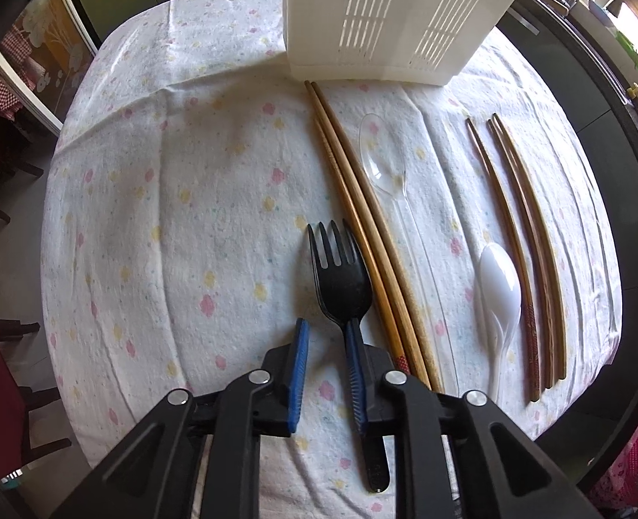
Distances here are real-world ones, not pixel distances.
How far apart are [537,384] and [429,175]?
0.572 ft

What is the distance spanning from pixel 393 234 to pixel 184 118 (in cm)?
15.5

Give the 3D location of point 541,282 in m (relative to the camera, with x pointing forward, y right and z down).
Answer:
(0.146, 0.167, 0.017)

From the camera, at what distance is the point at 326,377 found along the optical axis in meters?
0.126

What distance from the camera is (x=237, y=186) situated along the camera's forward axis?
138 millimetres

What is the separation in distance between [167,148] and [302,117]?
89 millimetres

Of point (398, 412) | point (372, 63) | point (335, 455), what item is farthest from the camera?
point (372, 63)

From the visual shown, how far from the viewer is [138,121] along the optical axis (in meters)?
0.141

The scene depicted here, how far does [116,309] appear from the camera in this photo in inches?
4.74

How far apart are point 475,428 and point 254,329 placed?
107mm

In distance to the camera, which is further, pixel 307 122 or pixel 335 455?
pixel 307 122

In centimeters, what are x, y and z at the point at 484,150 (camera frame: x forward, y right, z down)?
(15.6, 12.3, -8.2)

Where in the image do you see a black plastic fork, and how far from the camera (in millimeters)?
(339, 274), 128 millimeters

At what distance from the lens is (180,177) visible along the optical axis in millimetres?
136

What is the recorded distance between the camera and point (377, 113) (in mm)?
155

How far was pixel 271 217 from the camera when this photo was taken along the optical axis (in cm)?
13.7

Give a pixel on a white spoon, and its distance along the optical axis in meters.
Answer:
(500, 300), 0.133 meters

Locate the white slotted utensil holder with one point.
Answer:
[384, 29]

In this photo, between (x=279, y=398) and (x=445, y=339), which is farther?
(x=445, y=339)

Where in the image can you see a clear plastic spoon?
[382, 158]

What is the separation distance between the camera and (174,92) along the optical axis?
0.146 metres
